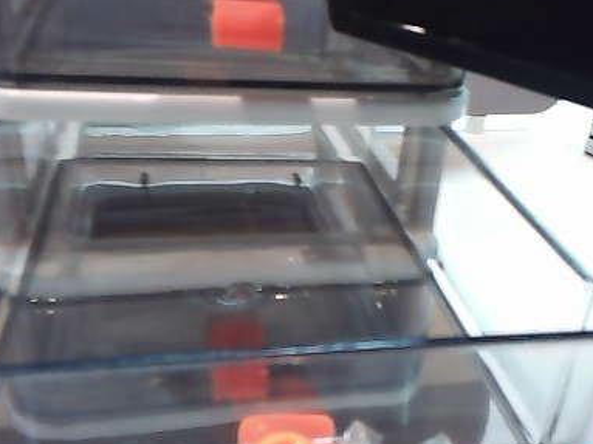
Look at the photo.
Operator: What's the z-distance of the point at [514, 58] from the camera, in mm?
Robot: 152 millimeters
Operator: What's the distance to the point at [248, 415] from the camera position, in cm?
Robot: 12.0 centimeters
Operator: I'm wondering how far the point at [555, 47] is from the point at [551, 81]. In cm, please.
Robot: 0.7 centimeters
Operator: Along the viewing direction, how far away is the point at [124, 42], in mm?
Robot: 179 millimeters
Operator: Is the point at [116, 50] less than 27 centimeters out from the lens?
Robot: Yes
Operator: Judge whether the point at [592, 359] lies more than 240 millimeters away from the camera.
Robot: No
